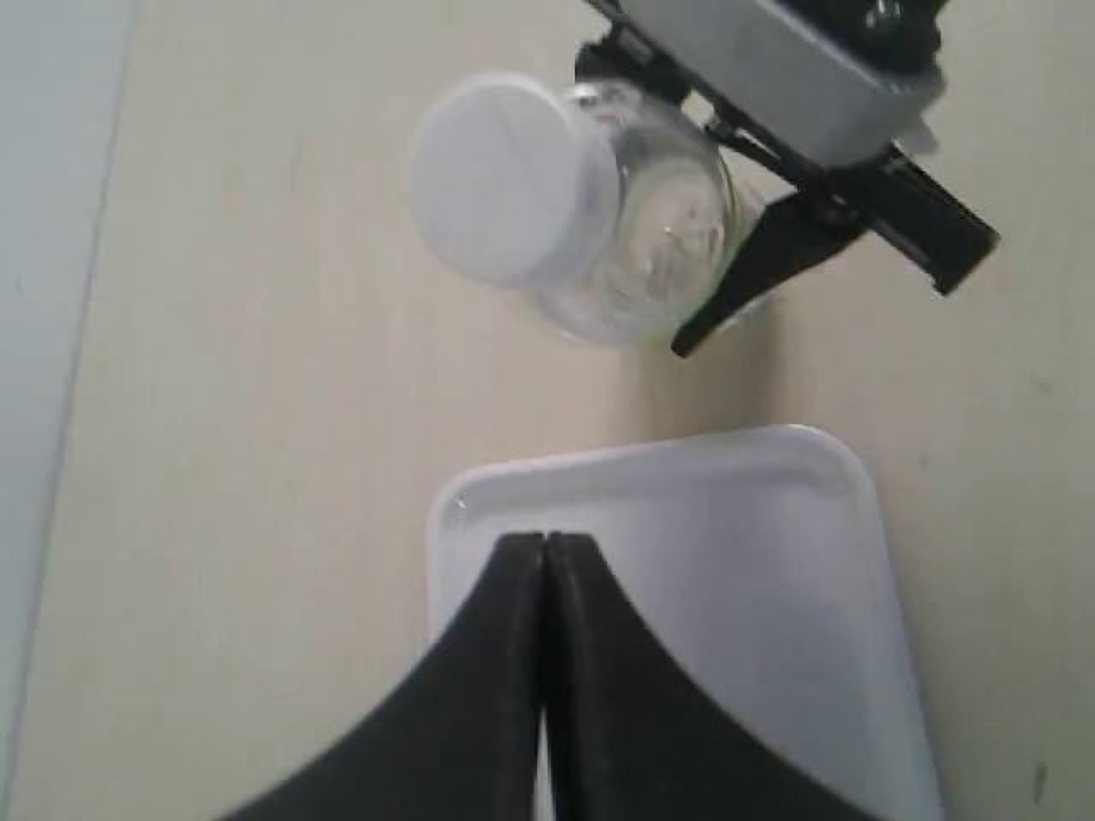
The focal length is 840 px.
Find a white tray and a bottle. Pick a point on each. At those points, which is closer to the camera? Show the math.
White tray: pixel (743, 539), depth ≈ 34.8 cm
Bottle: pixel (541, 204), depth ≈ 16.9 cm
Compare the depths: 16.9 < 34.8
Closer to the camera: bottle
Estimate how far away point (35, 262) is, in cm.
47.8
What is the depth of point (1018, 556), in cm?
31.6
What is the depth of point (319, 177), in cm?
46.9
